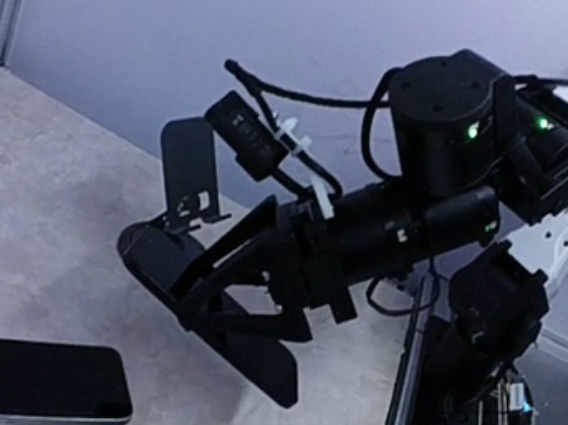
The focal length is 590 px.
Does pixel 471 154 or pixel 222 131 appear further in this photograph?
pixel 222 131

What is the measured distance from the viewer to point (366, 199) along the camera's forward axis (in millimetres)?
348

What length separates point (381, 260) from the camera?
34.6cm

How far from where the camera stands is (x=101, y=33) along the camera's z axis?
2.574 ft

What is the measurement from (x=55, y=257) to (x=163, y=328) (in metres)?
0.118

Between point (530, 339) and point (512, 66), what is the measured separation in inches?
13.04

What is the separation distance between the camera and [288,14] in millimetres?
698

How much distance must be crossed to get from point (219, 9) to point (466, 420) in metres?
0.565

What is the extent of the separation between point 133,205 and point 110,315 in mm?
177

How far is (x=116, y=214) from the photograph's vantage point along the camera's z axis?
23.29 inches

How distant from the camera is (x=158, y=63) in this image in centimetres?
77.4

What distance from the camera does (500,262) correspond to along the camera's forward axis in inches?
19.49

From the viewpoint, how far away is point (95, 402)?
375mm

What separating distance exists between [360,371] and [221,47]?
17.53 inches

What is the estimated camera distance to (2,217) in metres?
0.508

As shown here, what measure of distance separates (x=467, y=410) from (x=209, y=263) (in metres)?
0.301

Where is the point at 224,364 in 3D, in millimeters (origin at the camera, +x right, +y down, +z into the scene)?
(-50, 126, 474)

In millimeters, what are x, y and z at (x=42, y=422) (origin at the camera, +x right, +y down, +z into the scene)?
(-160, 140, 348)

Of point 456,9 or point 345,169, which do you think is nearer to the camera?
point 456,9

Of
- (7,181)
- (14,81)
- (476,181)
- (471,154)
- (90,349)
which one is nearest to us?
(471,154)

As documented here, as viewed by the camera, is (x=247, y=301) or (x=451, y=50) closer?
(x=247, y=301)

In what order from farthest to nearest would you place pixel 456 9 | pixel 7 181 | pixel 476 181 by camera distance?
pixel 456 9 → pixel 7 181 → pixel 476 181

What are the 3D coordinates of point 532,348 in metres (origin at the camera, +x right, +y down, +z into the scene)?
(0.312, 0.176, 0.684)
